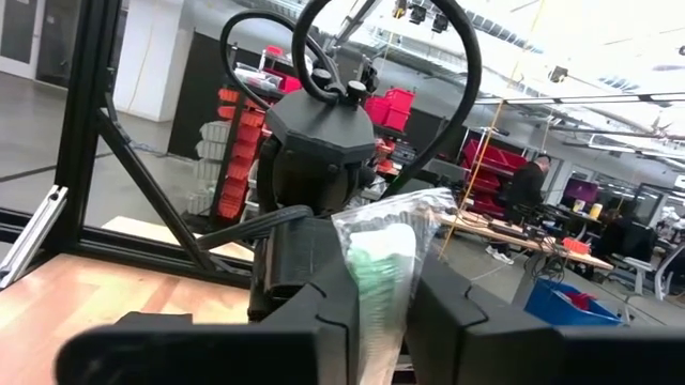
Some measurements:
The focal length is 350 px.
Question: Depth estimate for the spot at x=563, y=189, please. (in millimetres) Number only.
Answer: 5047

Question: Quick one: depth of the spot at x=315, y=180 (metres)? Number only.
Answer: 0.209

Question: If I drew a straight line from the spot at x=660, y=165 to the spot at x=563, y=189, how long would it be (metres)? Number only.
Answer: 1.257

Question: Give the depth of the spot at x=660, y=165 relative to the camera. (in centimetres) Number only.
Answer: 475.4

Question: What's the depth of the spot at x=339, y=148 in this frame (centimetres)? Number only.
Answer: 19.4

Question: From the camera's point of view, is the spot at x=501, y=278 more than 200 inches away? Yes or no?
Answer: no

